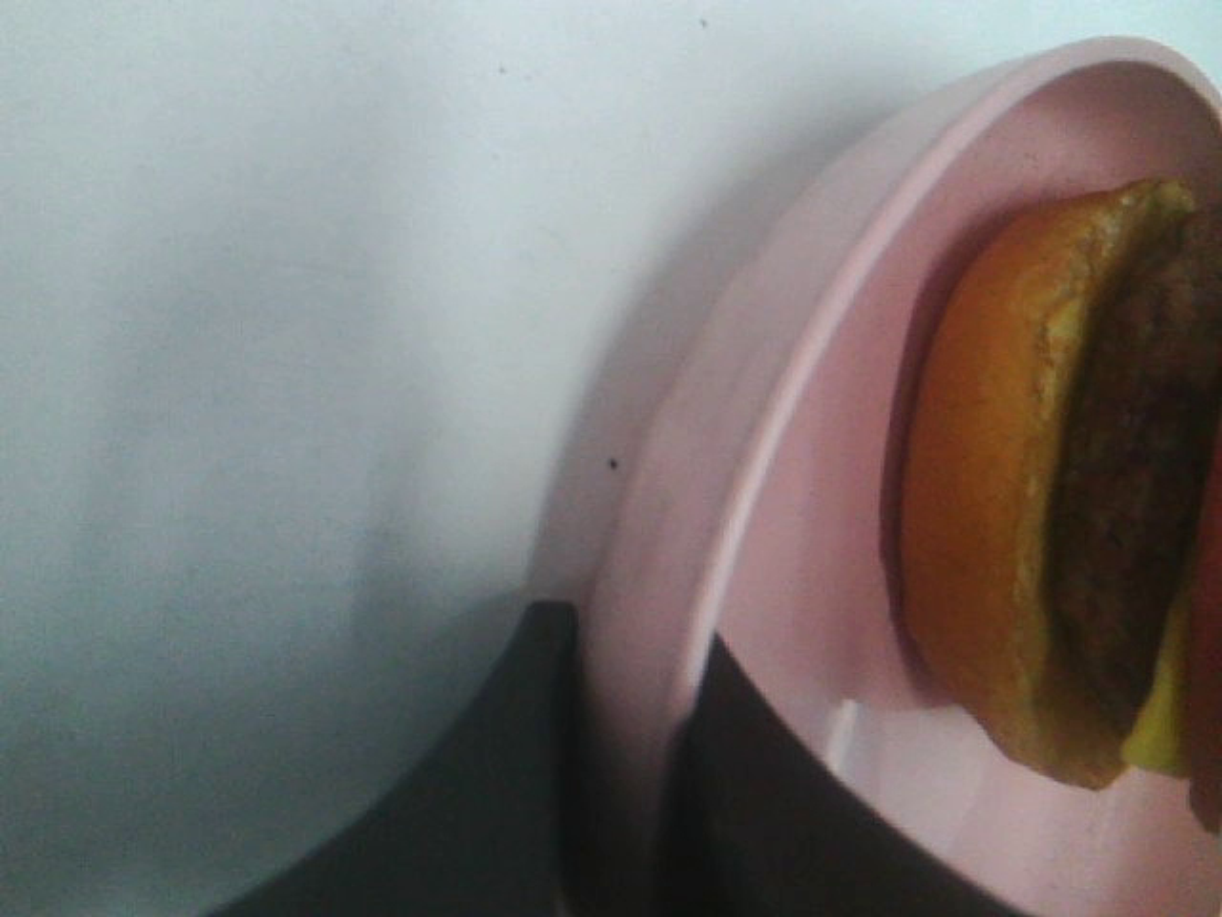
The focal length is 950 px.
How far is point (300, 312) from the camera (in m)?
0.100
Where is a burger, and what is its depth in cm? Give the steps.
Pixel: (1058, 478)
Opposite edges: (1019, 761), (1095, 193)
Size in pixels = sqrt((1095 - 1019)^2 + (761 - 193)^2) = 573 px
Real size ≈ 8.2 cm
Distance = focal length * real size / size in pixels = 950 * 8.2 / 573 = 13.6 cm
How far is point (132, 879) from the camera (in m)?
0.090
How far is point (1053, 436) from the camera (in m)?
0.132
